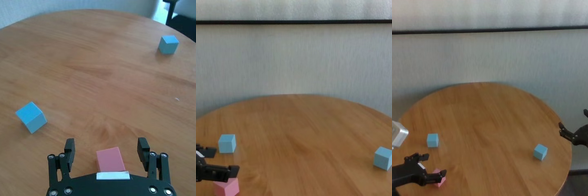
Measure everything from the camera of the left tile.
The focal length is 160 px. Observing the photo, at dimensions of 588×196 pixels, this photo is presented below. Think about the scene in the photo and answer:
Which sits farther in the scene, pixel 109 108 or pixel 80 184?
pixel 109 108

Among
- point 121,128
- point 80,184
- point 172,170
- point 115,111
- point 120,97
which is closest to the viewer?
point 80,184

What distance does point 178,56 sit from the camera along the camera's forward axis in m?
0.38

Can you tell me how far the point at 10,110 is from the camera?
10.94 inches

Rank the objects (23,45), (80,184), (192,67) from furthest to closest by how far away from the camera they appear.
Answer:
(23,45) > (192,67) > (80,184)

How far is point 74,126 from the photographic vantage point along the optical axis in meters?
0.26

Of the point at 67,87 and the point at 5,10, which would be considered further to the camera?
the point at 5,10

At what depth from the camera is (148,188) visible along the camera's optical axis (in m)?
0.10

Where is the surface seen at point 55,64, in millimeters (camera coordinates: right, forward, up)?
(-94, 356, 74)

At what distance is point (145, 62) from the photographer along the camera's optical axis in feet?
1.19

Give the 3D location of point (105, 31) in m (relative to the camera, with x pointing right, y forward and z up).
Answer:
(0.022, 0.443, 0.183)

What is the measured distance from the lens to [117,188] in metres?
0.10

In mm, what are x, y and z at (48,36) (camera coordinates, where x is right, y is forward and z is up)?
(-134, 427, 166)

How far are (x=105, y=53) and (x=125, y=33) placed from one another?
0.359 ft

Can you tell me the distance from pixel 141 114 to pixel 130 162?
0.09 meters

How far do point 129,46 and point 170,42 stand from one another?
0.313 ft

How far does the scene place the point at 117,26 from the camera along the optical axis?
46.1 centimetres

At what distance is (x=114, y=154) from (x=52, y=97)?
159 mm

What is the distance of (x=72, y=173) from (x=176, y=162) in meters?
0.15

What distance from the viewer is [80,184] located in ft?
0.33

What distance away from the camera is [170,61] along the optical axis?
0.37 metres

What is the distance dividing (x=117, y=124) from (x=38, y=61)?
0.23 metres
